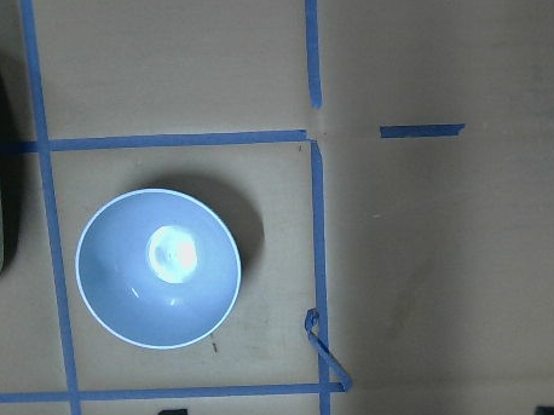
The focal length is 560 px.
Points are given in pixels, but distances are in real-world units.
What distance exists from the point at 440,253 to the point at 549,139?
138 mm

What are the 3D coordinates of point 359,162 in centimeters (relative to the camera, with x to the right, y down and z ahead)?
(7.3, -4.0, 49.1)

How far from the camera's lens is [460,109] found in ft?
1.559

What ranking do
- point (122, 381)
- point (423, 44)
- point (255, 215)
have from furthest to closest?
point (122, 381), point (255, 215), point (423, 44)

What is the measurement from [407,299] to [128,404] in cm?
28.6

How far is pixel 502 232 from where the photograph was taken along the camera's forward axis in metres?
0.491

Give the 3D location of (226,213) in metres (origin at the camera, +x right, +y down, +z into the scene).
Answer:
(-0.045, 0.005, 0.512)

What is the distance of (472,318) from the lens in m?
0.507

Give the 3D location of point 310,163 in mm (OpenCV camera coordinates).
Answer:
(30, -39, 496)

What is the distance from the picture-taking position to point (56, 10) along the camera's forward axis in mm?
490

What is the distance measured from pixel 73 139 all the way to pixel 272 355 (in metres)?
0.266

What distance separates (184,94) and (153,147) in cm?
5.4

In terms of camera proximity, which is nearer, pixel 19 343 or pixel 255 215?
pixel 255 215

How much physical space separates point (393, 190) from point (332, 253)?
3.15 inches

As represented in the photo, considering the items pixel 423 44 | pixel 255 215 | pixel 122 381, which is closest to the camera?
pixel 423 44

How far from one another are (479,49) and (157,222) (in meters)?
0.318

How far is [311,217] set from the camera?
50.4 centimetres

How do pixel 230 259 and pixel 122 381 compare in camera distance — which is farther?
pixel 122 381

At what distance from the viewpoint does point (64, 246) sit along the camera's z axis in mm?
530

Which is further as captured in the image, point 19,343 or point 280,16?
point 19,343

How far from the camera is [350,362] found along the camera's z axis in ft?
1.723

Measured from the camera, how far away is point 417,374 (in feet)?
1.711

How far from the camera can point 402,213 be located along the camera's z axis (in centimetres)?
49.6
